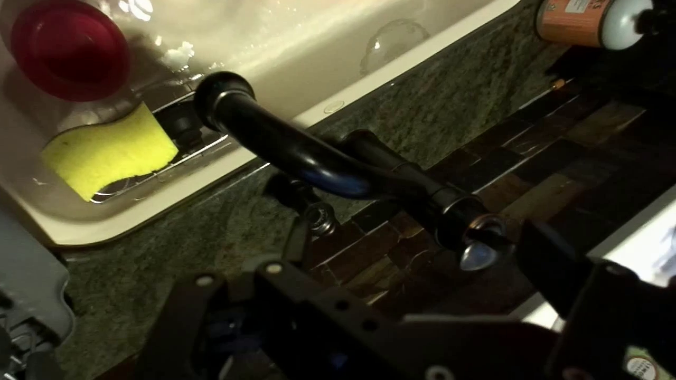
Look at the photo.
Query: The yellow sponge width? Tell me briefly.
Result: 6.4 centimeters wide.
Query: I want to know how far the yellow sponge is from the camera. Tell me briefly.
Result: About 41.9 centimeters.
